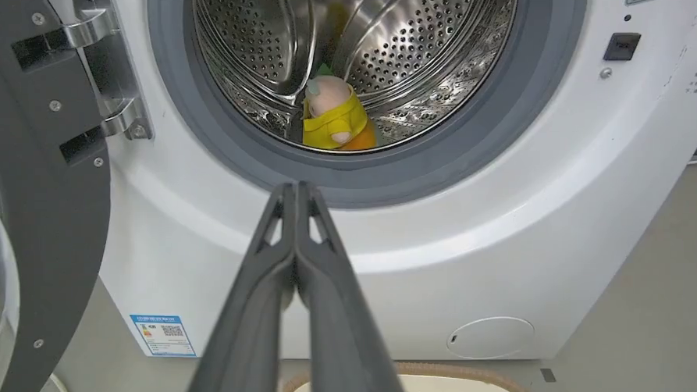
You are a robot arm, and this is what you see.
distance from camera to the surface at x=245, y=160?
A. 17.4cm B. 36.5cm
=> B
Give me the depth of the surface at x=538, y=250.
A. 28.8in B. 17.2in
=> B
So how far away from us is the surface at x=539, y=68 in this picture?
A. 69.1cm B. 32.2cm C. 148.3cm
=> B
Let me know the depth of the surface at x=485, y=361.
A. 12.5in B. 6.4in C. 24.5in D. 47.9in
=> C
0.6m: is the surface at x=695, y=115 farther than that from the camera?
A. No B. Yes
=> A
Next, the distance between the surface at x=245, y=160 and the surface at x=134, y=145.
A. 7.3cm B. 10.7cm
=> B
